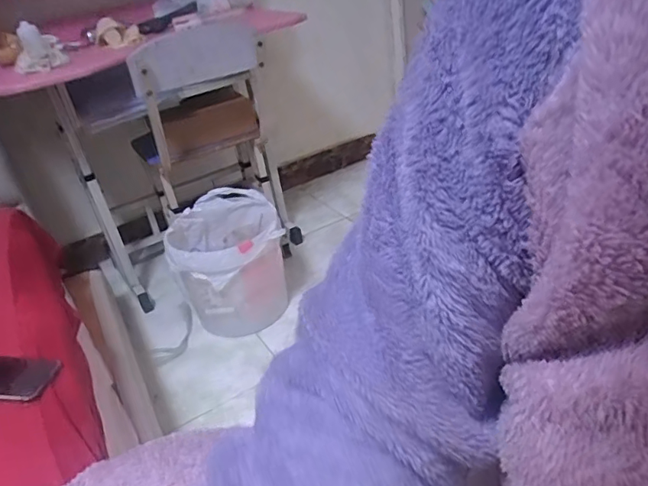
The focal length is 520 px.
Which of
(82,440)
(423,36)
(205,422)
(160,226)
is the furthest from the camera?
(160,226)

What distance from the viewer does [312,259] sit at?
5.320 ft

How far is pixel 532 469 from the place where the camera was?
23.1cm

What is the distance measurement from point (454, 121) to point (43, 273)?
3.159 ft

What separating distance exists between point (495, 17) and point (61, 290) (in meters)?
0.960

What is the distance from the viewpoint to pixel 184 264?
1.212 metres

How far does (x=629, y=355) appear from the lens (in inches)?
7.57

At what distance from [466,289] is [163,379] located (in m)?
1.137

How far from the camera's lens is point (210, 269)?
1.185 meters

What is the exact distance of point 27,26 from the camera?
3.686 feet

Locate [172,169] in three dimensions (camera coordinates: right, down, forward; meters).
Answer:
(-0.403, -0.196, 1.386)

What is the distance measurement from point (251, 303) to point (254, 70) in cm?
58.8

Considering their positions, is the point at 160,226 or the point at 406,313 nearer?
the point at 406,313

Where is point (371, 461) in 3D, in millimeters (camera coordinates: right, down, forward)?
(26, 119, 284)

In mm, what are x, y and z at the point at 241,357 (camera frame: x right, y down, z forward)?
(-192, 264, 1208)

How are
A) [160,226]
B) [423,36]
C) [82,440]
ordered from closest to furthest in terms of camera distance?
1. [423,36]
2. [82,440]
3. [160,226]

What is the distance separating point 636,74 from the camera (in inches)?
6.31

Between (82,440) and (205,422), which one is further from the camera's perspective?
(205,422)

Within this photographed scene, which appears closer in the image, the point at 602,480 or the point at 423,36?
the point at 602,480

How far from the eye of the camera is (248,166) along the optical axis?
162.9cm

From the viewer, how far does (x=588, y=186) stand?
176 mm

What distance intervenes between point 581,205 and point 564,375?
7.5cm

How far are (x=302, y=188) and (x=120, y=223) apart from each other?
68.5 centimetres
